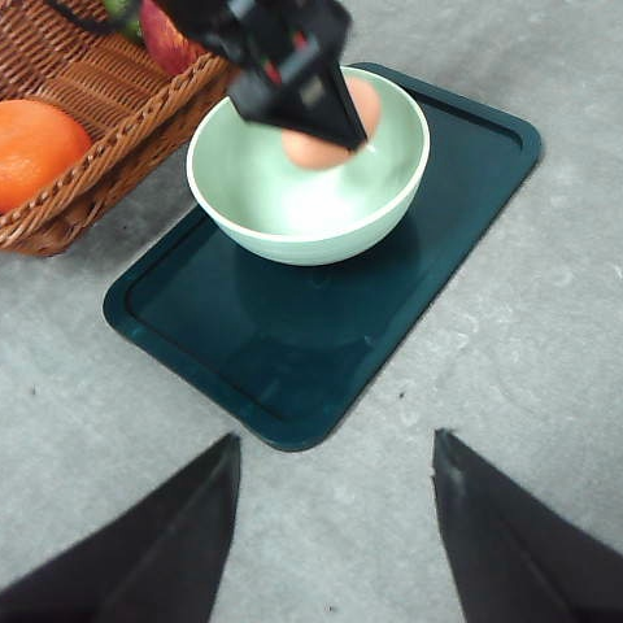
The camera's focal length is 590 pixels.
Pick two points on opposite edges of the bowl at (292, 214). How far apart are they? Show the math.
Actual size ~ 12.7 cm
Edges: (198, 200), (428, 142)
Apparent size = sqrt((428 - 198)**2 + (200 - 142)**2) = 237 px
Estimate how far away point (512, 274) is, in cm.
34.2
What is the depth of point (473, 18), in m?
0.467
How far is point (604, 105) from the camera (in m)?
0.405
